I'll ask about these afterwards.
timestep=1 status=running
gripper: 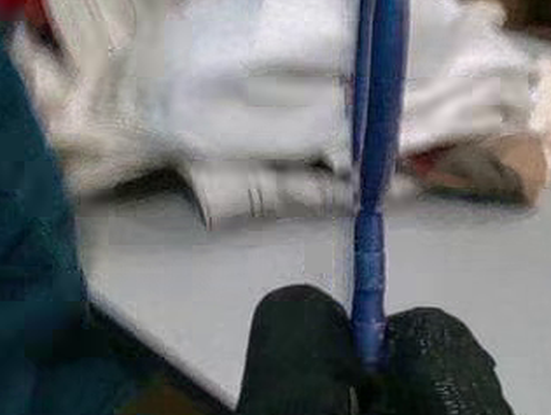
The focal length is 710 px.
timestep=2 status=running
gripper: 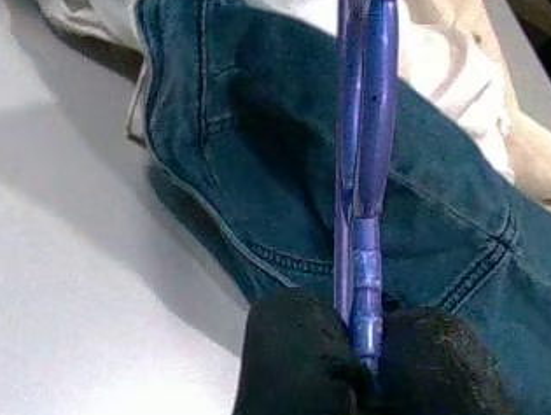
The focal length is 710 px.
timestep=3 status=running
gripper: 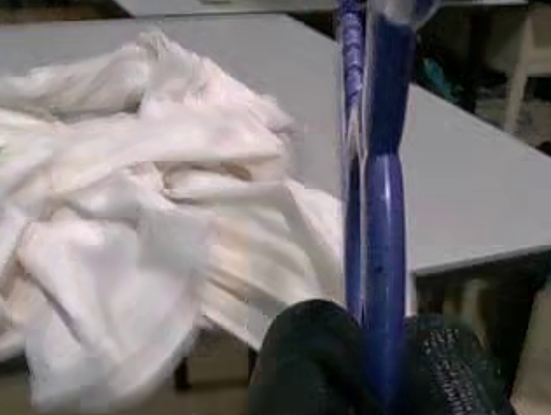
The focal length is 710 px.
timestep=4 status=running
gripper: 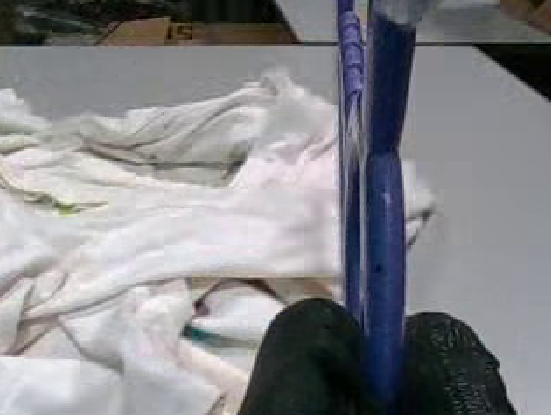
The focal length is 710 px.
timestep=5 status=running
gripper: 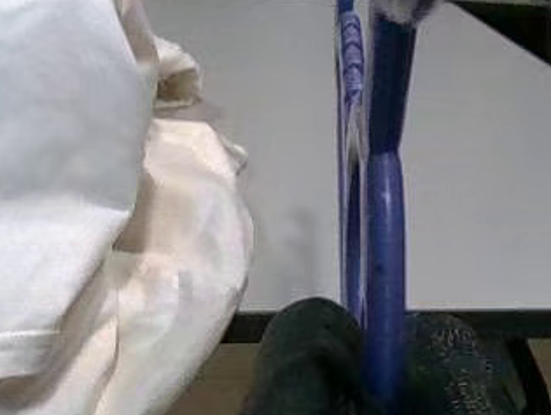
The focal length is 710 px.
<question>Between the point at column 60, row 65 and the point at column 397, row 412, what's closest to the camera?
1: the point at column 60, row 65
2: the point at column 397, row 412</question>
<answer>2: the point at column 397, row 412</answer>
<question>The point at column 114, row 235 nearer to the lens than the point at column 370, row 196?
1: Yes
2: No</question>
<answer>2: No</answer>
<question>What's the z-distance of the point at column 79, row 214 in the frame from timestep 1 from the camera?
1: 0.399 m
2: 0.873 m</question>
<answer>1: 0.399 m</answer>
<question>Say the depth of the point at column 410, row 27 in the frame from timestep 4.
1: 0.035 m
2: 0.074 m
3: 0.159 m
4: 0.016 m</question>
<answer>2: 0.074 m</answer>
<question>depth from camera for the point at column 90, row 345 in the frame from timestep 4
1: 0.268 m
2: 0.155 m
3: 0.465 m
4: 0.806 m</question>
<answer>1: 0.268 m</answer>
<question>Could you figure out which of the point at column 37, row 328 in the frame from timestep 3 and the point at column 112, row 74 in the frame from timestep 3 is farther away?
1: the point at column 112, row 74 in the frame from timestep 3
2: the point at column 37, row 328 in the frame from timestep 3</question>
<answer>1: the point at column 112, row 74 in the frame from timestep 3</answer>
